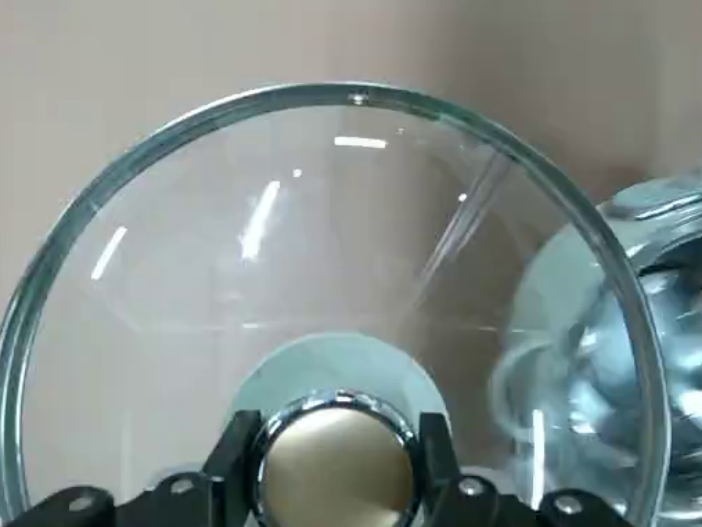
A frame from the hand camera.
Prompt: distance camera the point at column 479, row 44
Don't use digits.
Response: forty-three centimetres

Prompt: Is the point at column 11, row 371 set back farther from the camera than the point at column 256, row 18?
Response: no

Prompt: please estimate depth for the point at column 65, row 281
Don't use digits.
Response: twenty centimetres

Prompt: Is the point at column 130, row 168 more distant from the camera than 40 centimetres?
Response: no

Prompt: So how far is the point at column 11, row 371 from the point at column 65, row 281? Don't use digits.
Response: three centimetres

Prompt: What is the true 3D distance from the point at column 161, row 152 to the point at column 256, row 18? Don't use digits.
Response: twenty-eight centimetres

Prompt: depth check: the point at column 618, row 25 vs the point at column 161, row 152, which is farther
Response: the point at column 618, row 25

